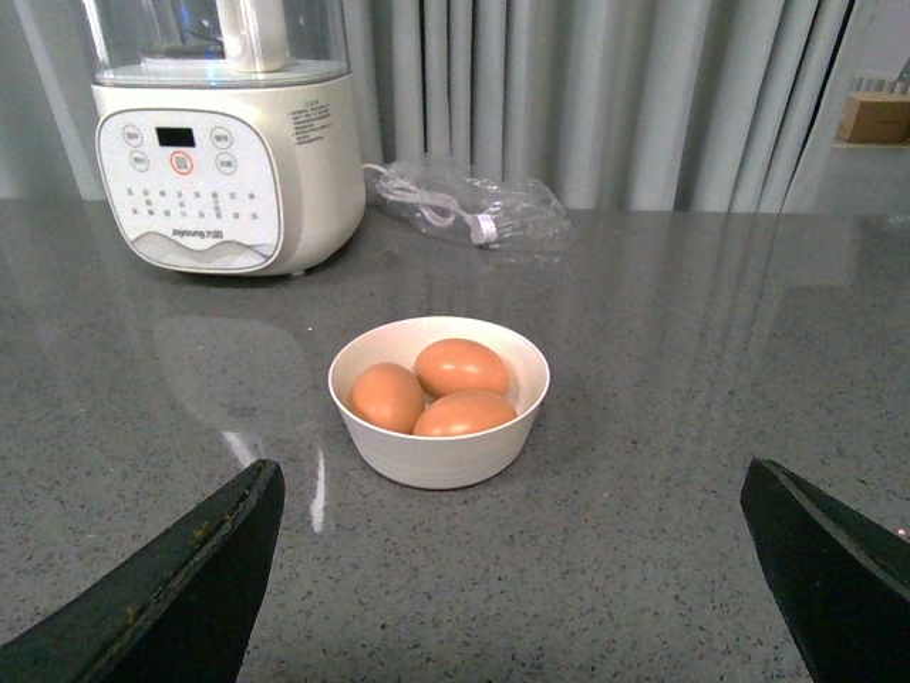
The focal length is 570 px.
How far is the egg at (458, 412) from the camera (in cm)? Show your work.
Actual span: about 4.9 cm
Edge pixels: (416, 420), (510, 404)
Span in pixels = sqrt((510 - 416)^2 + (420 - 404)^2) = 95 px
Distance = focal length * actual span / span in pixels = 570 * 4.9 / 95 = 29.4 cm
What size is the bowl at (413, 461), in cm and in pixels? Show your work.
Actual span: about 11.0 cm
Edge pixels: (334, 402), (541, 402)
Span in pixels = 541 - 334 = 207 px
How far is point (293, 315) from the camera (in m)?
0.470
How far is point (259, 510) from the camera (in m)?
0.090
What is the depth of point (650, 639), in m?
0.226
